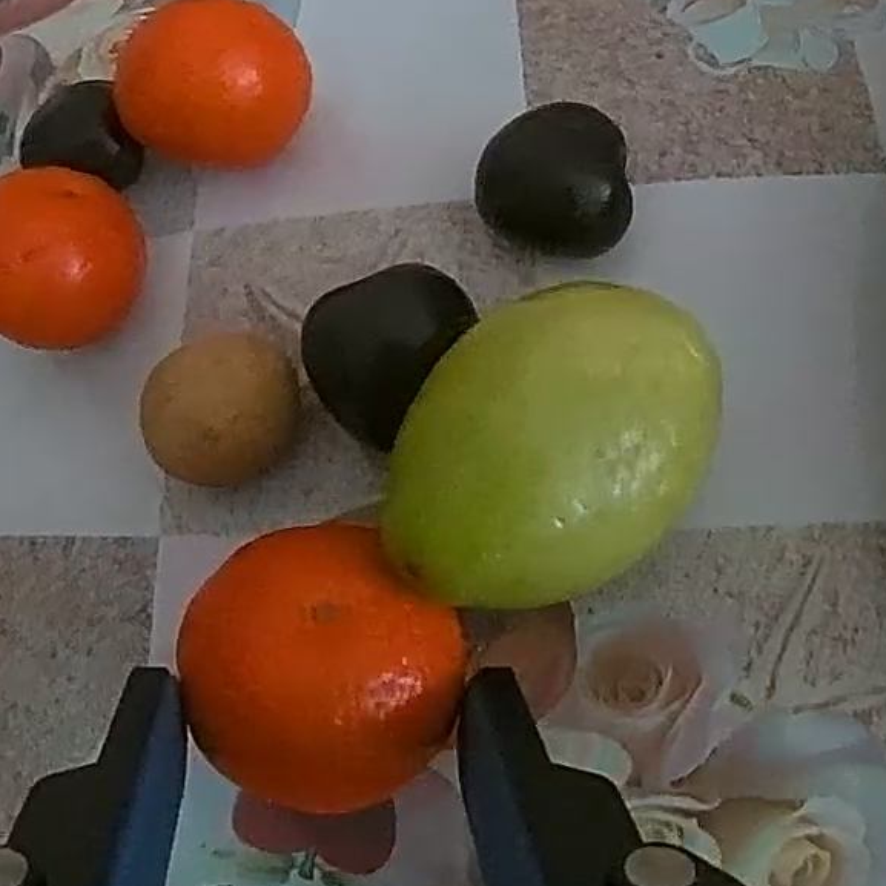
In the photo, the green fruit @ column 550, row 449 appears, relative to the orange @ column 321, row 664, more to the right.
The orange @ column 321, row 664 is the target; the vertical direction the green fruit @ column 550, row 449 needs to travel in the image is down.
